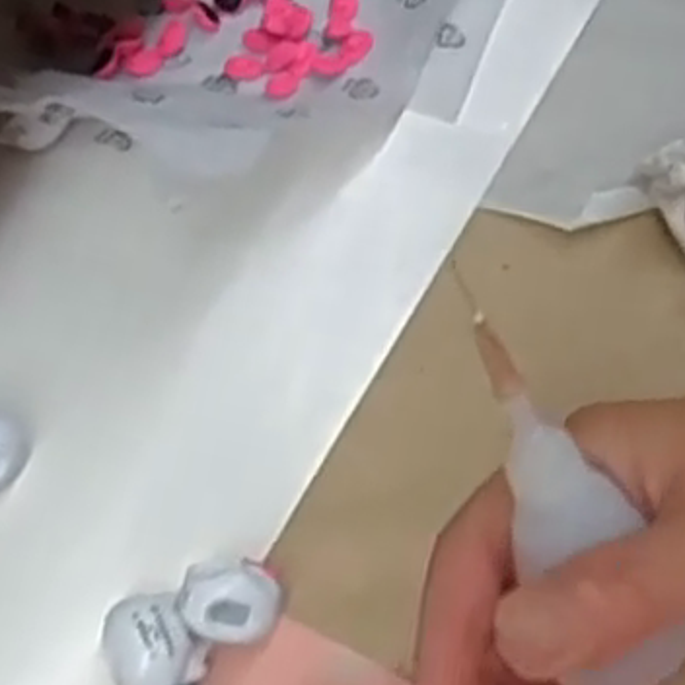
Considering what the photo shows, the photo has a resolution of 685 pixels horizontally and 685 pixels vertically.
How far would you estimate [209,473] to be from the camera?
38.7 cm

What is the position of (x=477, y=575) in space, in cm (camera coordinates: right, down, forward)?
(3.0, 5.1, 29.5)

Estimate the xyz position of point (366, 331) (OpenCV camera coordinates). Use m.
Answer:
(0.007, -0.003, 0.398)

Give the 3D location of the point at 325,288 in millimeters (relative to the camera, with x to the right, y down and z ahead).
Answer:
(-5, -16, 396)

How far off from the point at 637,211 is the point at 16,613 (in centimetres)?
21.6

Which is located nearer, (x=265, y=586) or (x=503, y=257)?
(x=265, y=586)

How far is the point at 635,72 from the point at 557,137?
1.51 inches

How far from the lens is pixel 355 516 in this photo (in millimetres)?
376

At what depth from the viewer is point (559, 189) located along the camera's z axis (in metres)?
0.415

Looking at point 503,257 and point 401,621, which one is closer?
point 401,621

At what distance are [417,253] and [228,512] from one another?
9.6cm

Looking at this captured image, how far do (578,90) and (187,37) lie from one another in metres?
0.132

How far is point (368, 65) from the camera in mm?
423

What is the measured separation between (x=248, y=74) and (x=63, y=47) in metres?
0.062

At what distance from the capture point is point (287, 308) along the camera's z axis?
394 millimetres

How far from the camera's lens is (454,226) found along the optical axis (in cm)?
41.1

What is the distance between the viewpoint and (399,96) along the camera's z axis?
1.383 feet

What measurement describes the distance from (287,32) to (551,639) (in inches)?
9.26

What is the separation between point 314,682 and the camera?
355 mm

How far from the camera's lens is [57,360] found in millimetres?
386
